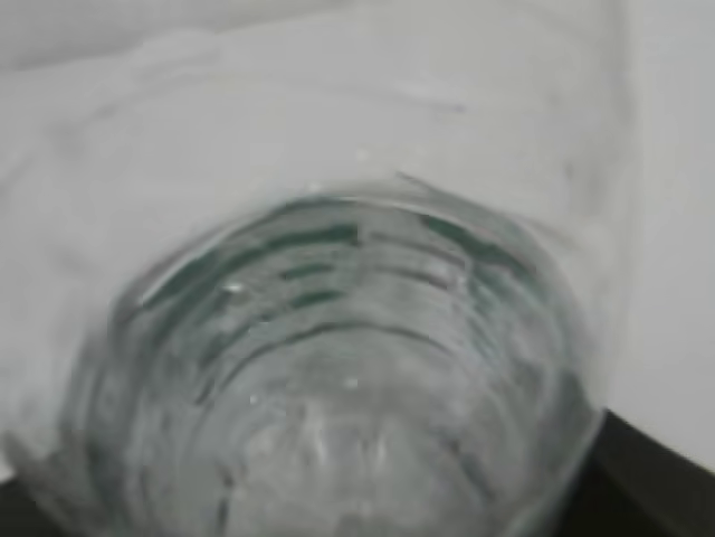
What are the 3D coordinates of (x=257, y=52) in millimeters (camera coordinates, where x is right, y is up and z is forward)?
(-66, 127, 355)

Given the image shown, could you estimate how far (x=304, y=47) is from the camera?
352 mm

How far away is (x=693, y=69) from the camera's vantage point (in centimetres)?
25.3

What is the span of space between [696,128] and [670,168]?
0.097ft

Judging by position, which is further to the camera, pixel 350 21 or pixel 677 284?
pixel 350 21

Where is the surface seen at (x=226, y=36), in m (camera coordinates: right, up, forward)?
(-0.090, 0.143, 0.372)

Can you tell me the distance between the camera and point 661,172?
20.7 cm

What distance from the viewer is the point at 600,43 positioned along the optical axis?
0.287 meters

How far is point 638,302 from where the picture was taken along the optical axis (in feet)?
0.549

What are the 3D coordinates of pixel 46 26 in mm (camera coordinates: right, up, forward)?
(-221, 157, 389)

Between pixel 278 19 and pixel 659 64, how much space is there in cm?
23.8

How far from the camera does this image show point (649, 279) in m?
0.173

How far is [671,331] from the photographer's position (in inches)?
6.24

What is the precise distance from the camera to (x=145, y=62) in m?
0.363

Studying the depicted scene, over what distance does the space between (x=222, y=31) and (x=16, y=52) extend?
158 mm

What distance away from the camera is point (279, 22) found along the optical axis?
374 mm

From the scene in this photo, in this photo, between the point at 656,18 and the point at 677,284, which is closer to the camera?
the point at 677,284

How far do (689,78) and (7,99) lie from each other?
389 millimetres

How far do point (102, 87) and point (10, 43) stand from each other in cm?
11.1

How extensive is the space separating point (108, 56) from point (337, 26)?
6.27 inches
